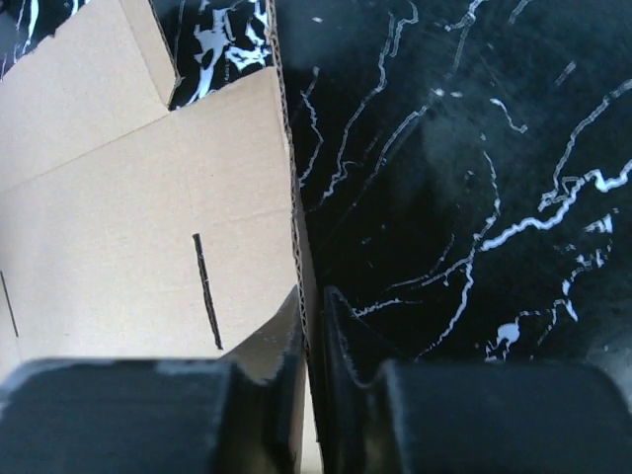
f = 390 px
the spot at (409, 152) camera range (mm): 130
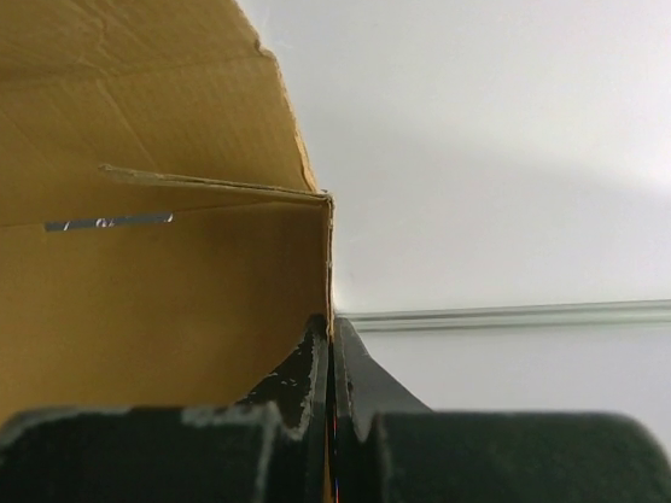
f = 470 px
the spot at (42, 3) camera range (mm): 100
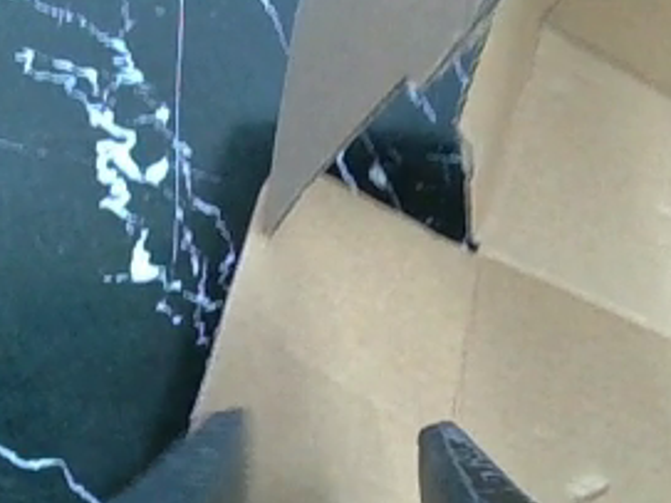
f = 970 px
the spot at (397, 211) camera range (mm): 223
